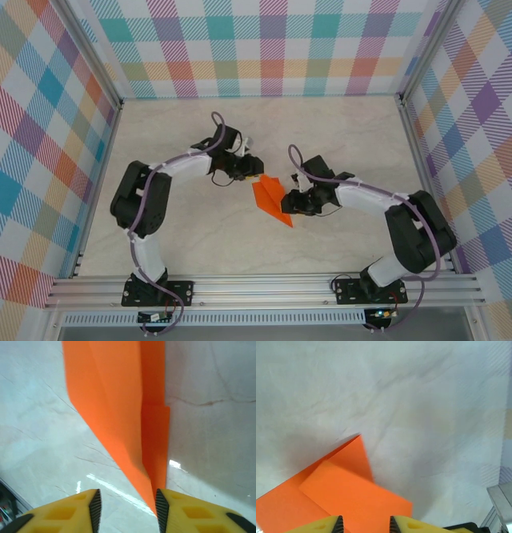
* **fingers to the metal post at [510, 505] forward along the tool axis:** 4.5 centimetres
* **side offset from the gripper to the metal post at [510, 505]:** right by 10.7 centimetres
